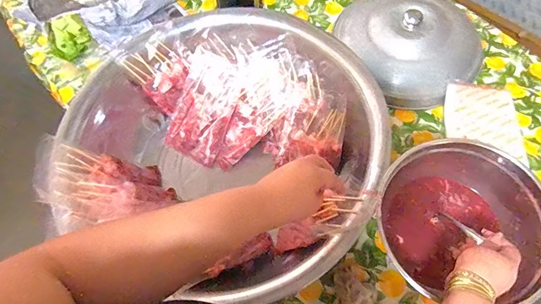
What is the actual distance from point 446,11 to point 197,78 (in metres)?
0.578

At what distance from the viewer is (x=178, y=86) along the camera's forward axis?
2.540 ft

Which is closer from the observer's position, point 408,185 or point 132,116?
point 408,185

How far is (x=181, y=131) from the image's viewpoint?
0.772 metres

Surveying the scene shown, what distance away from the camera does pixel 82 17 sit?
2.855 ft

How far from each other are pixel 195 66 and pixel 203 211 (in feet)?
1.482

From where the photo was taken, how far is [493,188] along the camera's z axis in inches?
24.49

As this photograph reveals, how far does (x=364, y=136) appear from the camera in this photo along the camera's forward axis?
68.6cm

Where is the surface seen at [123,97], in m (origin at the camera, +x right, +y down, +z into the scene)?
(-0.315, -0.117, 0.767)

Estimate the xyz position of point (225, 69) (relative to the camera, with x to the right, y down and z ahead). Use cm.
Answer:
(-9.7, -17.8, 75.3)

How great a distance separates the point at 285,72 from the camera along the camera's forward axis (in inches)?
29.25

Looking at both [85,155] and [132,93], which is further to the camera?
[132,93]

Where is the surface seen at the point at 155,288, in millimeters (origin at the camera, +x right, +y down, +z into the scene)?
(-118, 142, 369)

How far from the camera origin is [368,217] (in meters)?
0.548

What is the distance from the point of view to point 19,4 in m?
0.994

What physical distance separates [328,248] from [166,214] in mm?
268

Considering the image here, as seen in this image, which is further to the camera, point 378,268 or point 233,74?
point 233,74

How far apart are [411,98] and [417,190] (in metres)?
0.243

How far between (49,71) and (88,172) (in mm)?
426

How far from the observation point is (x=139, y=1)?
2.947 ft

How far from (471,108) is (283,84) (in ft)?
1.360
